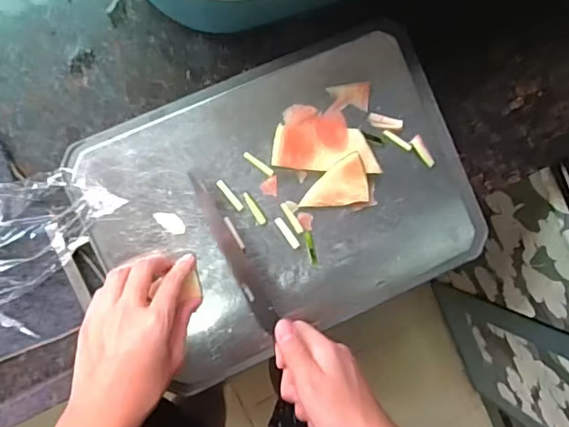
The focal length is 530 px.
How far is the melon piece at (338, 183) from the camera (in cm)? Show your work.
Edges: (300, 201), (369, 201)
Actual size ≈ 6.9 cm
Size in pixels = 369 − 300 = 69 px
Depth = focal length × actual size ÷ size in pixels = 530 × 6.9 ÷ 69 = 53.0 cm
